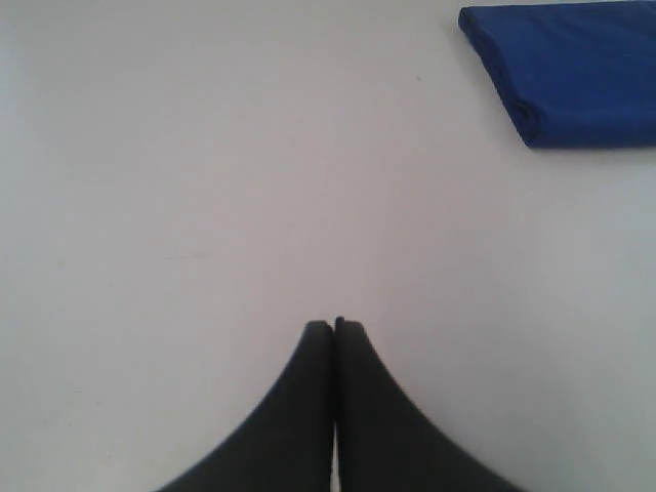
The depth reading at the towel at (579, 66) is 39.2 cm.
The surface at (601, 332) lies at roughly 25.0 cm from the camera.
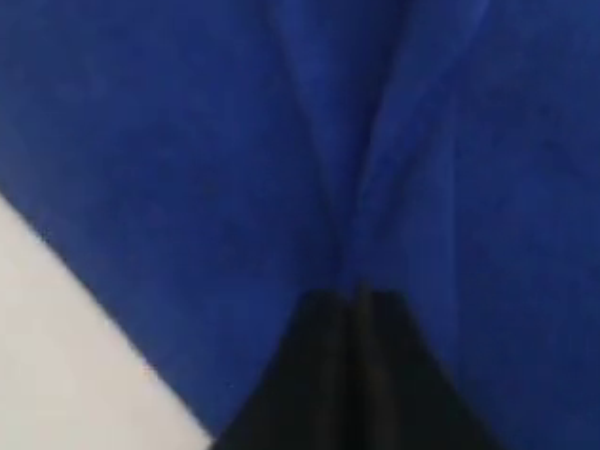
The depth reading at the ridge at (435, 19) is 23.3 cm.
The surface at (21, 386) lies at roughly 23.5 cm from the camera.
